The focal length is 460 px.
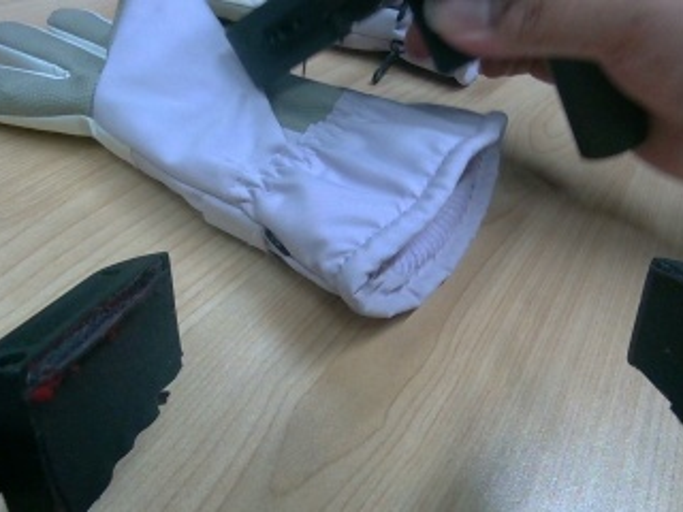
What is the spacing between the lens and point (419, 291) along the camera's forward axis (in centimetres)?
15.0

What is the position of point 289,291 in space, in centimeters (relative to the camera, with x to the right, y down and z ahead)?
(-1.7, 1.2, 15.7)

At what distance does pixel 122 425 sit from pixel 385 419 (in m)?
0.073

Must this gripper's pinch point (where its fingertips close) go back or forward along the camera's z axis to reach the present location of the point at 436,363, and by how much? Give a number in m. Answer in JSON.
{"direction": "forward", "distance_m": 0.028}

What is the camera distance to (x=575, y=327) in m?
0.157

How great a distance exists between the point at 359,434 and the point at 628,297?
11.7 cm

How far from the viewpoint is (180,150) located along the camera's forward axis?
0.163 metres

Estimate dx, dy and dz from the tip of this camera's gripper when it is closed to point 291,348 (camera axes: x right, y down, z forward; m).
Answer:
(-0.029, 0.021, 0.028)

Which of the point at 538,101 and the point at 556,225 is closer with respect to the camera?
the point at 556,225

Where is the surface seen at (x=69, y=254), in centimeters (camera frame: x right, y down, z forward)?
(-9.2, 0.0, 16.0)

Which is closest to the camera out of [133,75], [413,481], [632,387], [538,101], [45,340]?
[45,340]

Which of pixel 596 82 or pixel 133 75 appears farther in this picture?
pixel 133 75

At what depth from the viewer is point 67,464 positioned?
0.062 meters

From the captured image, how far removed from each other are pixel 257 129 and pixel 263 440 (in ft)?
0.344

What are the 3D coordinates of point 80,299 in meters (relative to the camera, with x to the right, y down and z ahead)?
(-0.039, 0.007, 0.071)

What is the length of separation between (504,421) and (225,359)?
0.270 ft

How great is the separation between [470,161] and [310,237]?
65 millimetres

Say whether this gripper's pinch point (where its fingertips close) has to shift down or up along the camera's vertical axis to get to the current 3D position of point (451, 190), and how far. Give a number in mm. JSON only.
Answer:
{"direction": "up", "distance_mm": 29}

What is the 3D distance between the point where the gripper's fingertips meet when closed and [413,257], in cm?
3.2

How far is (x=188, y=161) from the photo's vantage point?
16.1 cm

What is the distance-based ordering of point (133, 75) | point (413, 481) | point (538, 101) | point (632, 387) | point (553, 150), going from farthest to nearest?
1. point (538, 101)
2. point (553, 150)
3. point (133, 75)
4. point (632, 387)
5. point (413, 481)

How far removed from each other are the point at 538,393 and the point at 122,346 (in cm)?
11.7

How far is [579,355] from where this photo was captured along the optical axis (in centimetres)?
14.8

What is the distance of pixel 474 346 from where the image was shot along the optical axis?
14.7 centimetres

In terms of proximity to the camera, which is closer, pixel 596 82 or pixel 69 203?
pixel 596 82

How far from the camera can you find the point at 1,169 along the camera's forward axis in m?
0.189

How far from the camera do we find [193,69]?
7.08 inches
